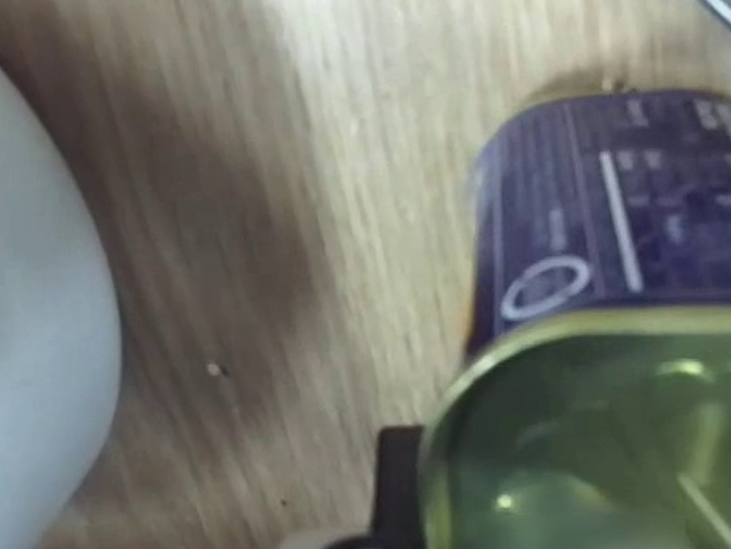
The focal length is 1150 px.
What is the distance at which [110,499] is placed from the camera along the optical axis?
0.892 ft

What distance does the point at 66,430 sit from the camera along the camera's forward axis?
0.215 metres

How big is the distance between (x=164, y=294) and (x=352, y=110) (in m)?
0.061

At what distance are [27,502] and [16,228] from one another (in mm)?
48

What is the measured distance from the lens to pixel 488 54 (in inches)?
7.18

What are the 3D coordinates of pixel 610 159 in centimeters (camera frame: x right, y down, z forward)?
(3.3, -1.6, 15.7)

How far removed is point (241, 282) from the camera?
0.737 ft

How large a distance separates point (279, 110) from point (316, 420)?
0.070 metres

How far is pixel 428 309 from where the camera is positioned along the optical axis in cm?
21.5

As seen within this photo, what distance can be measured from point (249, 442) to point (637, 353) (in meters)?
0.138

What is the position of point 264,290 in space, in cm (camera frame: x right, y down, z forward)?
(-1.9, 0.3, 22.4)

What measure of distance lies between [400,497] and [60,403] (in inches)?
3.67

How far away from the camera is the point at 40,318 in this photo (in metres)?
0.201

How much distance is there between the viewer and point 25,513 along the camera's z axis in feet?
0.677

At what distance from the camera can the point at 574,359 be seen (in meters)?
0.126

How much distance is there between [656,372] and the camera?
0.125 m

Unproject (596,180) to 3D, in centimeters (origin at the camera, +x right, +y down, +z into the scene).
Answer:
(3.1, -1.2, 15.2)
